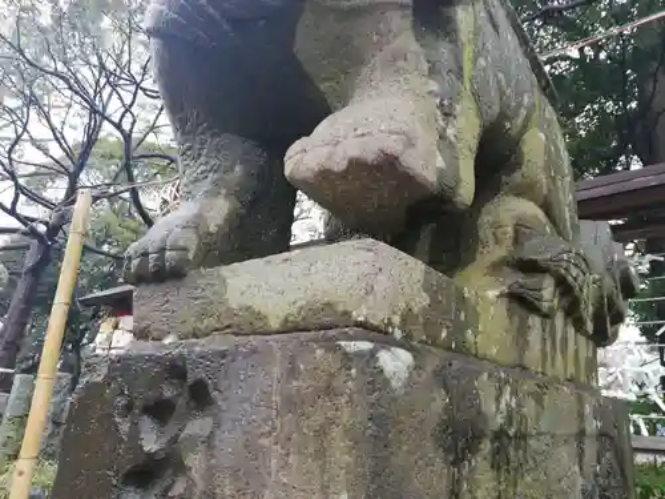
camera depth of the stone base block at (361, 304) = 5.8 ft.
